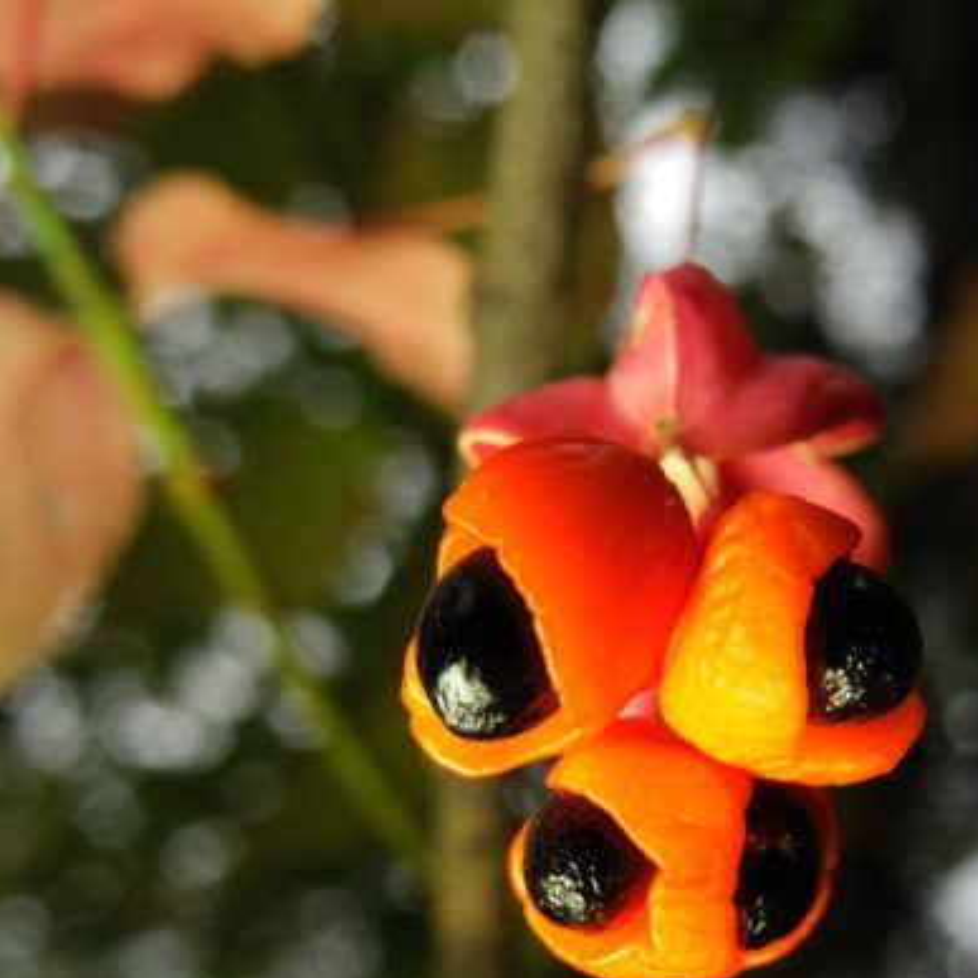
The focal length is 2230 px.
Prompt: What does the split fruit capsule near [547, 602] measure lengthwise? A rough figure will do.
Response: Looks like 1 centimetre.

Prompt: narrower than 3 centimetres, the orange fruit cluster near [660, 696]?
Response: Yes.

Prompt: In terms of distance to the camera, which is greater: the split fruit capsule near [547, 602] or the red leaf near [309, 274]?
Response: I think the red leaf.

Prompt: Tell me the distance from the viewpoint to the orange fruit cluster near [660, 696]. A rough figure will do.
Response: The orange fruit cluster near [660, 696] sits about 7 centimetres away.

